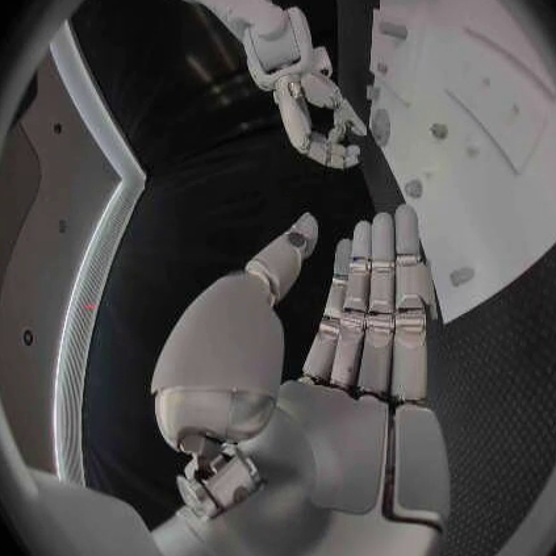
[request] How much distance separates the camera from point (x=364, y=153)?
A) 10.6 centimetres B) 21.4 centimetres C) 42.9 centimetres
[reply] C) 42.9 centimetres
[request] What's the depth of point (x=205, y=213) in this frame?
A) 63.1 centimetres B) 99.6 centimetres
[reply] B) 99.6 centimetres
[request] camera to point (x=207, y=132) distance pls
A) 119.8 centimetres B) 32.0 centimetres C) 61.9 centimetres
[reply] A) 119.8 centimetres
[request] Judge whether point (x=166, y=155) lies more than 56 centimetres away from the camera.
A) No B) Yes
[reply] B) Yes
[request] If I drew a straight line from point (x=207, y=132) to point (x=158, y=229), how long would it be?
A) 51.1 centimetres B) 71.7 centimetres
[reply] B) 71.7 centimetres
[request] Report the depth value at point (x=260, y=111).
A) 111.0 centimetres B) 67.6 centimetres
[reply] A) 111.0 centimetres
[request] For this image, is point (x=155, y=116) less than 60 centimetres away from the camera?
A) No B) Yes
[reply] A) No
